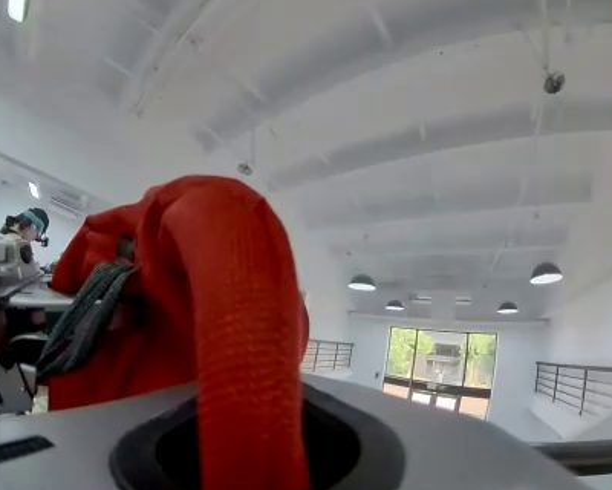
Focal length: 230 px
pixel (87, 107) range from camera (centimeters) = 195.7
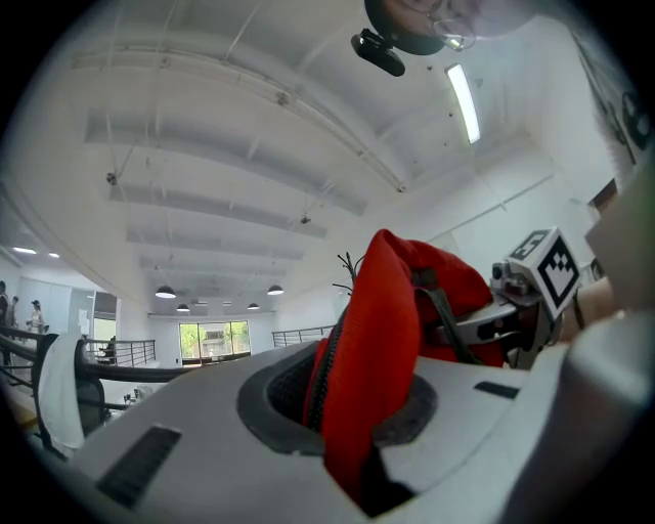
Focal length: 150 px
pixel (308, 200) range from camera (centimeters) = 334.3
